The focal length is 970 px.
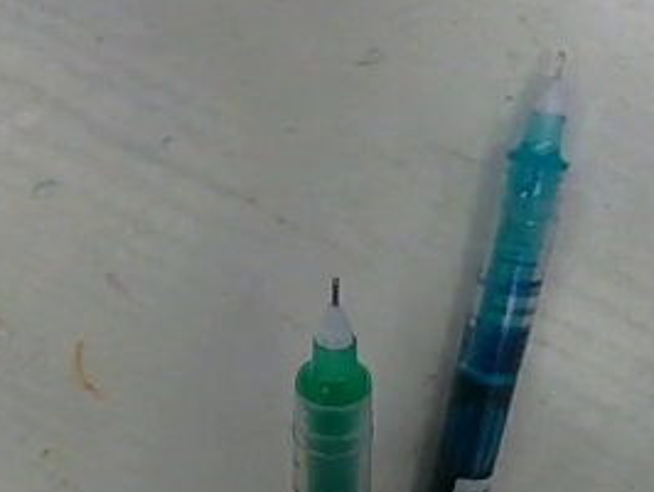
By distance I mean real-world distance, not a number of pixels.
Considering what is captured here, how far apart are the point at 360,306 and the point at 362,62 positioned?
3.6 cm

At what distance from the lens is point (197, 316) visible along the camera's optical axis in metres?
0.15

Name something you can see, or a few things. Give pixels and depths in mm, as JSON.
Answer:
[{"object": "teal pen", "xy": [505, 335], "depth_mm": 144}, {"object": "green pen", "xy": [330, 434], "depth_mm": 118}]

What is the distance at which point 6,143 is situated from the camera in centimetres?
14.7

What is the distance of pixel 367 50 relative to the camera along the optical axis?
14.1 cm

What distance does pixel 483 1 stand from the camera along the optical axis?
0.14 m

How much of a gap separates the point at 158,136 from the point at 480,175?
4.8cm

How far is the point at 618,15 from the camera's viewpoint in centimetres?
13.7

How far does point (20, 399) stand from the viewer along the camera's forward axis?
0.16 meters

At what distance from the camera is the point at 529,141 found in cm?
14.1

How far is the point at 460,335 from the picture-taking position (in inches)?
5.97

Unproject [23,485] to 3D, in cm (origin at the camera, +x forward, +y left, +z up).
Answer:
(16.4, 5.3, -4.1)

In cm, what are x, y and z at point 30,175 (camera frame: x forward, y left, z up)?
(14.9, 4.4, 1.0)

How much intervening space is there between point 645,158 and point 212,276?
0.219 ft

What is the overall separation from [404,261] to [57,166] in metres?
0.05
